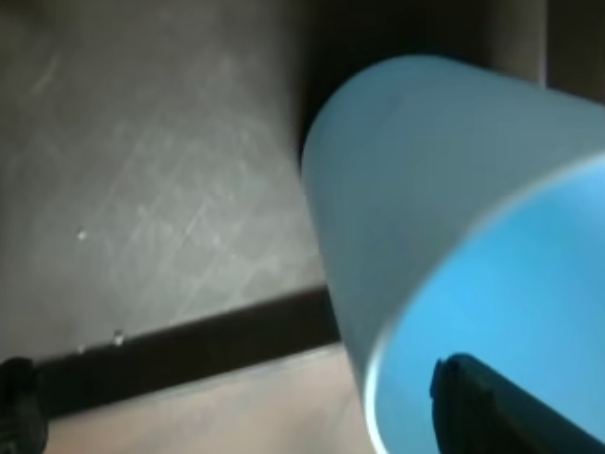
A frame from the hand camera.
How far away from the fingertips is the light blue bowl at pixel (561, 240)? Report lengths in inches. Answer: 3.4 inches.
